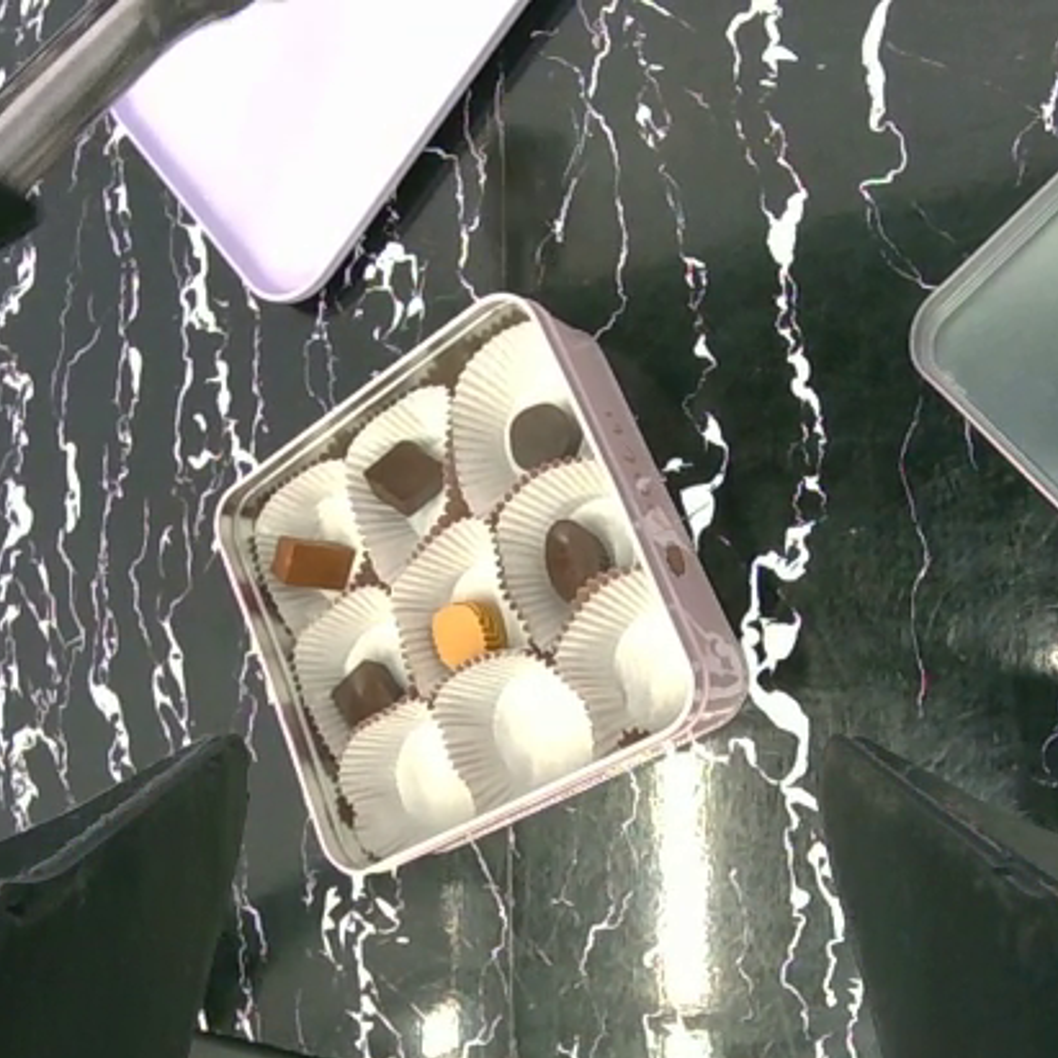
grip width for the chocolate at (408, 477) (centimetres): 3
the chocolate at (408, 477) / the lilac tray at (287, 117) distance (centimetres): 22
